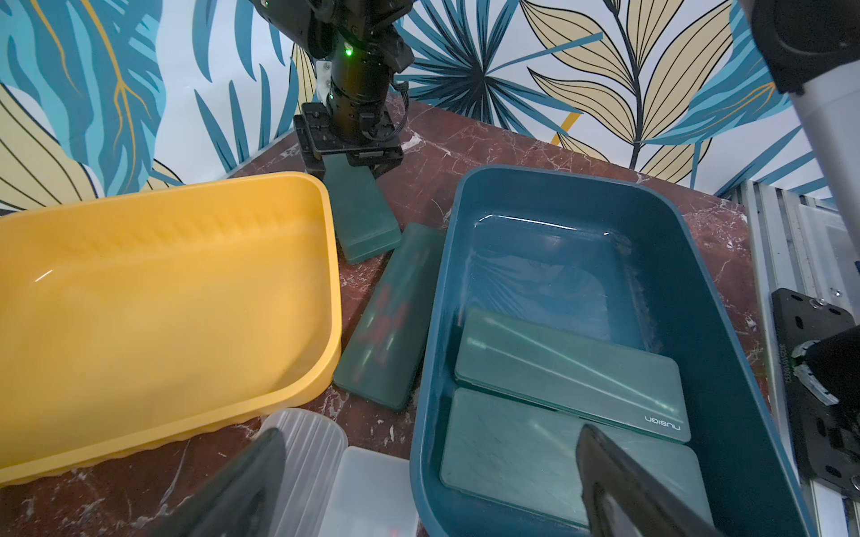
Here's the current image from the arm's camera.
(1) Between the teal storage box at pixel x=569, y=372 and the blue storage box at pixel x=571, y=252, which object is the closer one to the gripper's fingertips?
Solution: the teal storage box
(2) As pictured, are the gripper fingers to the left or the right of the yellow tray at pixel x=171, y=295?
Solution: right
